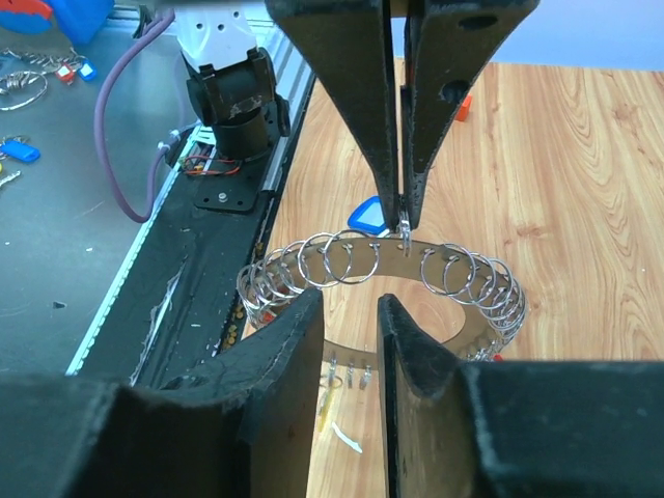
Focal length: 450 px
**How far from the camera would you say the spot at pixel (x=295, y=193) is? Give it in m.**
0.532 meters

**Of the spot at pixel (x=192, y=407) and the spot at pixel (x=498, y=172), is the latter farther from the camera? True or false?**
True

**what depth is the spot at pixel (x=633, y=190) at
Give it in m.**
0.497 meters

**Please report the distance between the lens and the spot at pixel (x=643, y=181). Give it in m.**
0.504 meters

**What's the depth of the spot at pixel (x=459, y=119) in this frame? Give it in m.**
0.584 meters

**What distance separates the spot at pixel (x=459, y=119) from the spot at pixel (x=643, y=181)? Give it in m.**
0.238 meters

